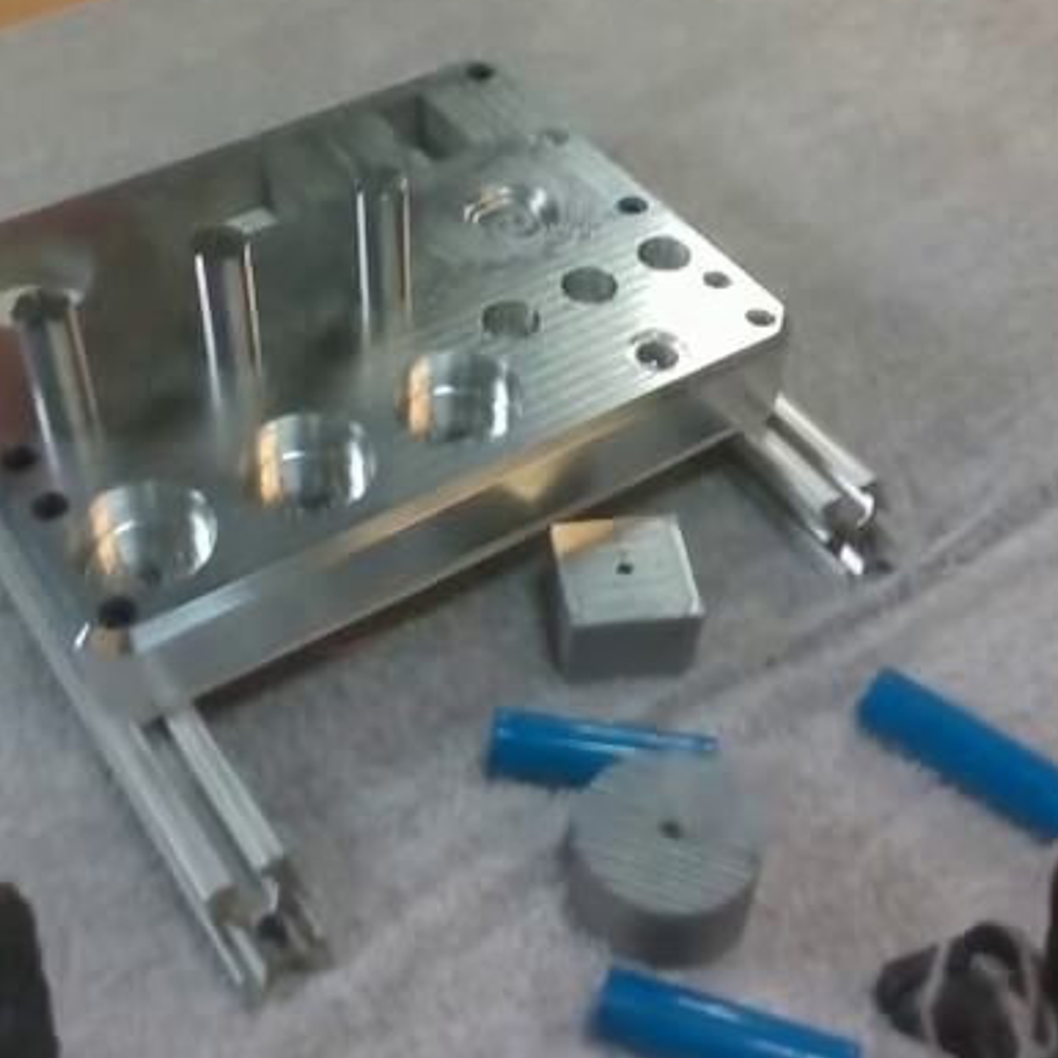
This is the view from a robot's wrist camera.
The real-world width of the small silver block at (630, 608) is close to 4cm.
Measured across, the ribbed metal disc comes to 5cm.
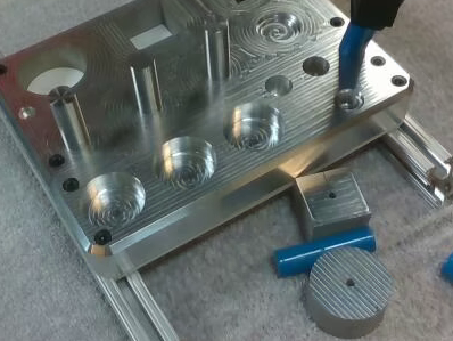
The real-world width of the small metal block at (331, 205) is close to 4cm.
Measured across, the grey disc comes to 5cm.
